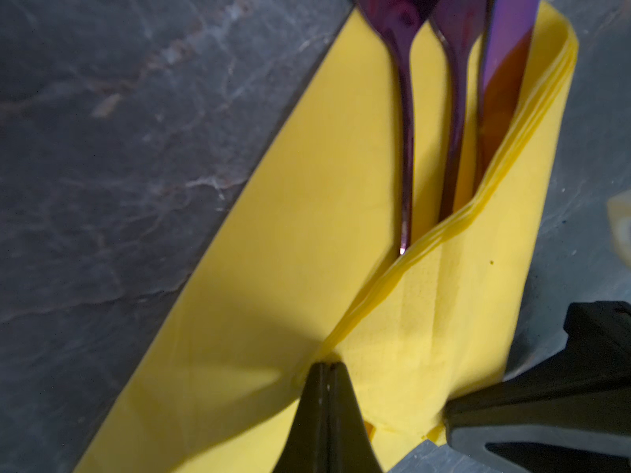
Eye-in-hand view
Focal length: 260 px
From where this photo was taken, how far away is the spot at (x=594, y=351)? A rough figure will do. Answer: It's about 113 mm away.
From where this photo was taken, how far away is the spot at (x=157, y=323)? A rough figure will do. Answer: It's about 72 mm away.
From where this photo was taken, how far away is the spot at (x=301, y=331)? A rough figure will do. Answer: It's about 86 mm away.
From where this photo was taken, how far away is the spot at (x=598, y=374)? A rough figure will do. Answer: It's about 105 mm away.
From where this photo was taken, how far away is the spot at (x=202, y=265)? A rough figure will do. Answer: It's about 70 mm away.
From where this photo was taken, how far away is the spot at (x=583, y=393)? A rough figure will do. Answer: It's about 103 mm away.
